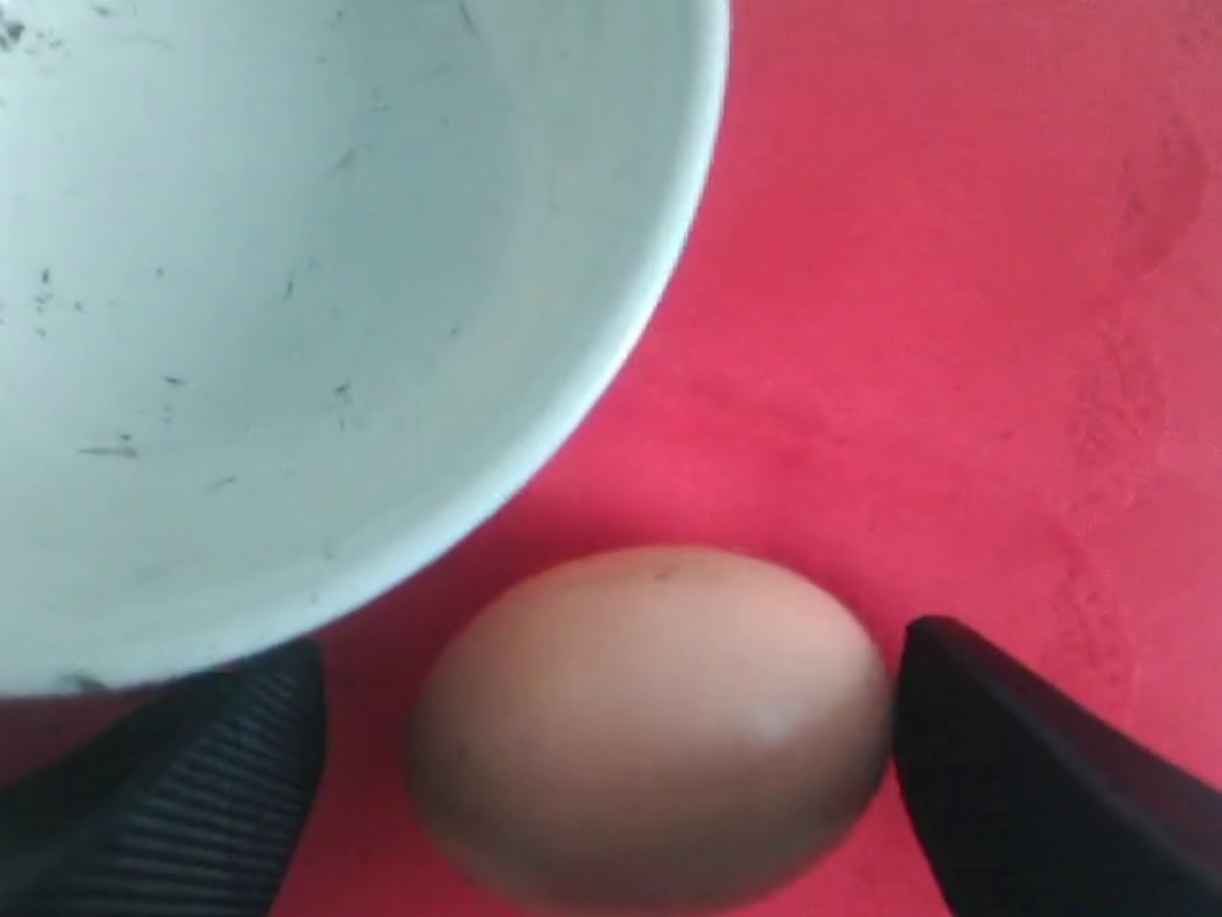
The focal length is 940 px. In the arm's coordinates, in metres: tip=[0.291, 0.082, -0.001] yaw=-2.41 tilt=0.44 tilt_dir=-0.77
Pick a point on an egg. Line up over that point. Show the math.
Egg: pixel (650, 734)
Where the gripper would land: (619, 686)
Offset right in the picture ≈ 0.004 m
Offset up in the picture ≈ -0.001 m
Picture right, in the arm's axes = (cos(yaw), sin(yaw)) = (cos(-2.41), sin(-2.41)) = (-0.744, -0.668)
Picture up, in the arm's axes = (-sin(yaw), cos(yaw)) = (0.668, -0.744)
Move = offset right * picture right + offset up * picture up = 0.004 * (-0.744, -0.668) + (-0.001) * (0.668, -0.744) = (-0.004, -0.002) m
Target = tip + move = (0.291, 0.082) + (-0.004, -0.002) = (0.287, 0.080) m
Distance to move = sqrt((-0.004)^2 + (-0.002)^2) = 0.004 m
Lined up to begin with (within 0.02 m)? 0.004 < 0.02, so yes
